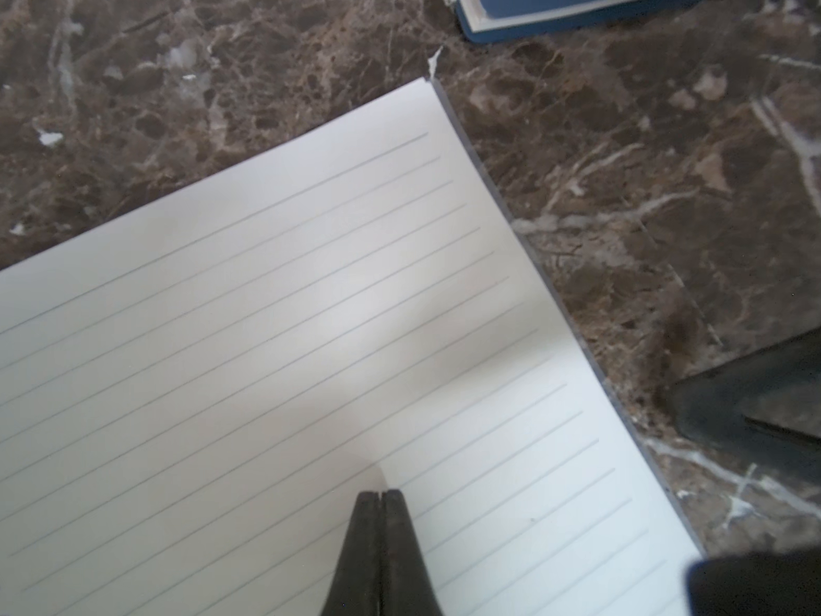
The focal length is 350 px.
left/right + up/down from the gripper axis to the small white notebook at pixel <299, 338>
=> 1.0 inches left / 1.2 inches up
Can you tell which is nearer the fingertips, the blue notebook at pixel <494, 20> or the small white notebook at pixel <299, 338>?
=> small white notebook
